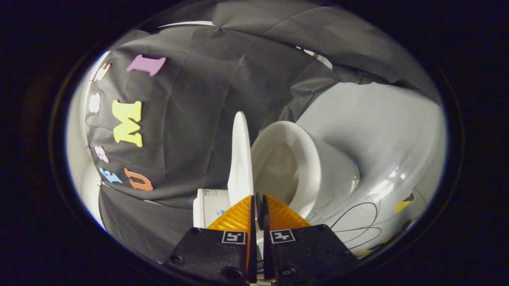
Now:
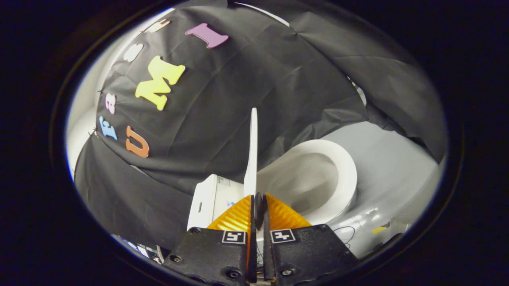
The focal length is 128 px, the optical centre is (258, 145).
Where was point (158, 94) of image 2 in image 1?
[132, 133]
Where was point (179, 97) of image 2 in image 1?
[149, 129]
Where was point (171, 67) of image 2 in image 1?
[130, 106]
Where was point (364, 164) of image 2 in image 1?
[354, 132]
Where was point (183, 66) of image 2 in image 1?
[139, 102]
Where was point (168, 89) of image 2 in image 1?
[137, 127]
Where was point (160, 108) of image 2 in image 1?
[139, 145]
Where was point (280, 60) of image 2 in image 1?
[219, 59]
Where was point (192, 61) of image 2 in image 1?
[144, 94]
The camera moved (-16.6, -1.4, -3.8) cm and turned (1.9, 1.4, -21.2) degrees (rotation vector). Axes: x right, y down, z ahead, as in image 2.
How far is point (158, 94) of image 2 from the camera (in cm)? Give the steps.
In image 1: (132, 133)
Lens distortion: too large to triangulate
Depth ≈ 64.4 cm
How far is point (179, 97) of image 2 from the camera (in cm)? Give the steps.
In image 1: (149, 129)
Lens distortion: too large to triangulate
Depth ≈ 73.2 cm
